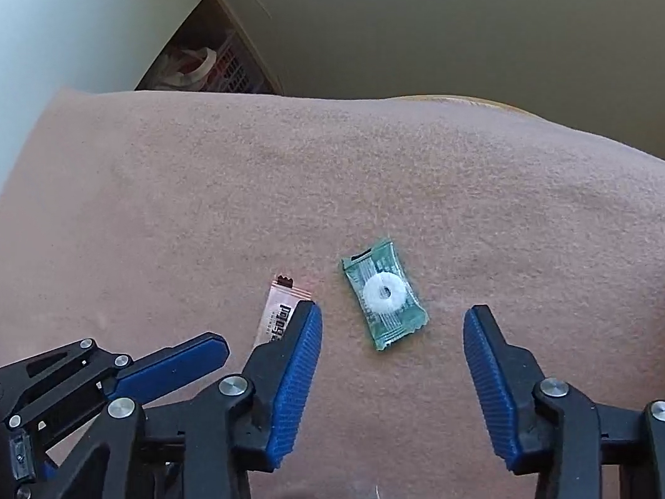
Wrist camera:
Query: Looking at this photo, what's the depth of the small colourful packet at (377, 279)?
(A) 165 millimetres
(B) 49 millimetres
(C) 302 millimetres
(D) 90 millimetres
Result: A
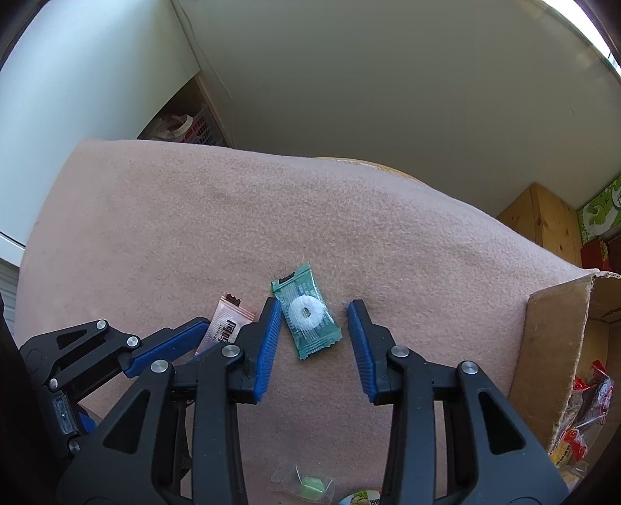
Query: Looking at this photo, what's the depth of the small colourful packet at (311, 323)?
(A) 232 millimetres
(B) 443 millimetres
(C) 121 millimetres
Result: C
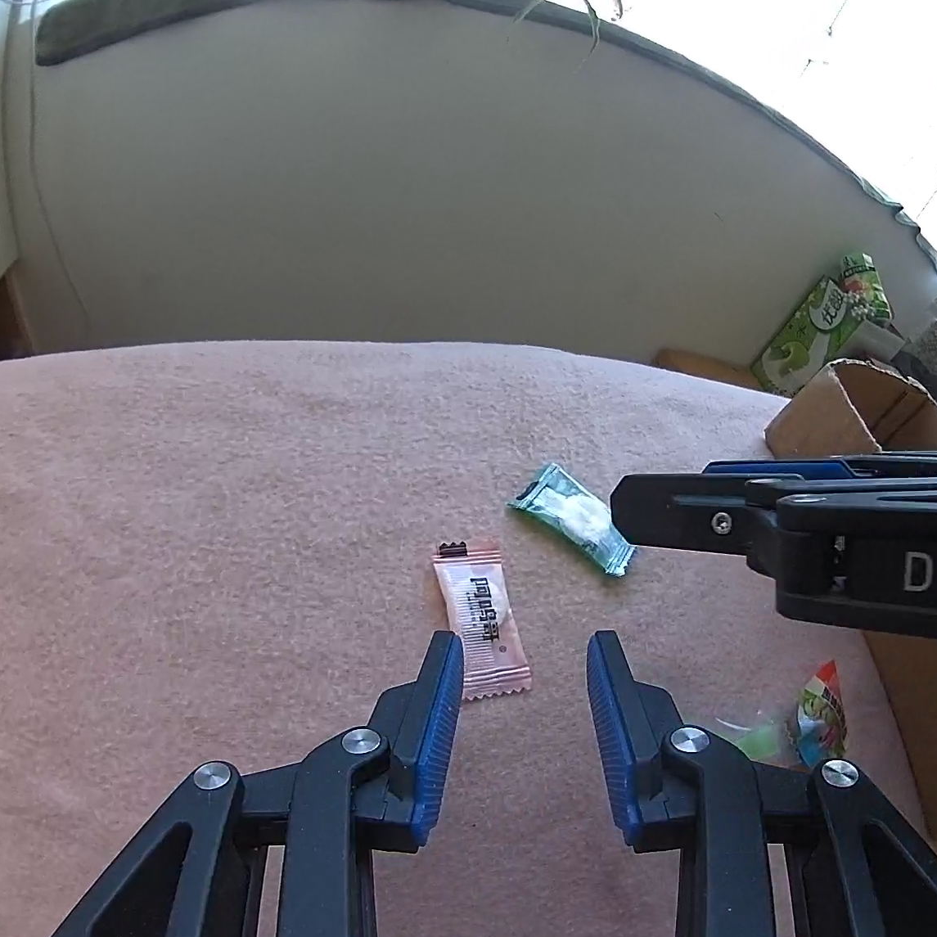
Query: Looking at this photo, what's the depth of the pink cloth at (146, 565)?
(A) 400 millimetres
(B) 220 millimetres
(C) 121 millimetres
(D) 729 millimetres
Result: C
